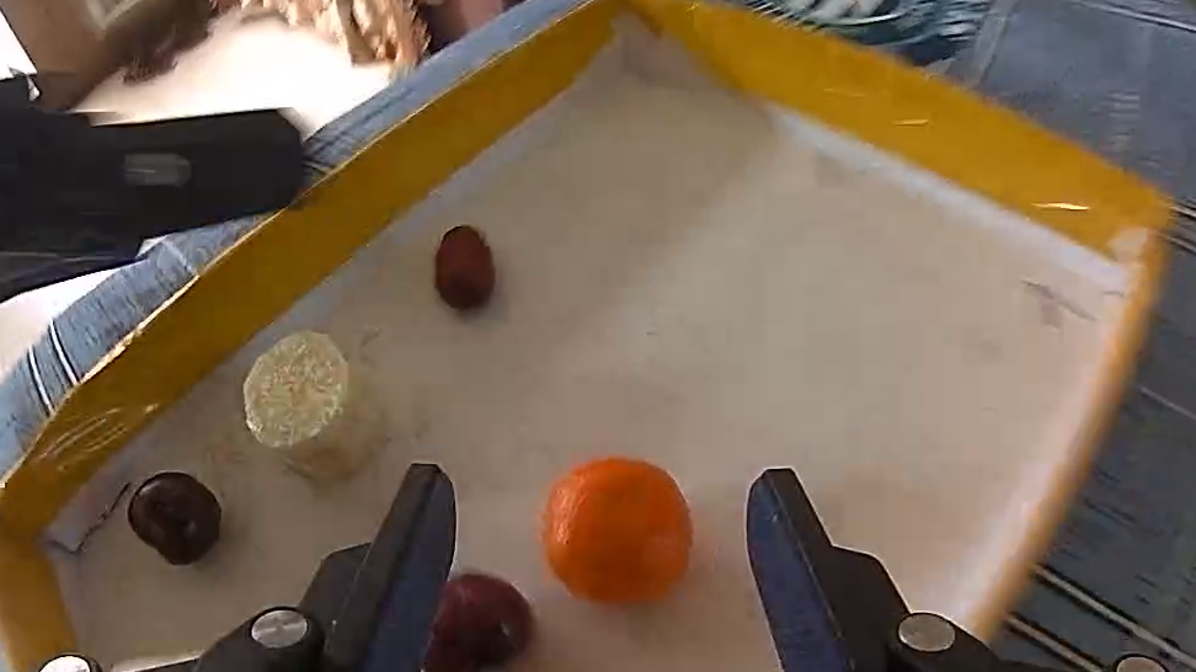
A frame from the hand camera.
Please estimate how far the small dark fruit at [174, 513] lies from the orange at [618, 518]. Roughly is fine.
0.13m
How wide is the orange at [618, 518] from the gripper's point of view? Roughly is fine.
0.03m
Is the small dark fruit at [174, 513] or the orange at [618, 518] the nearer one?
the orange
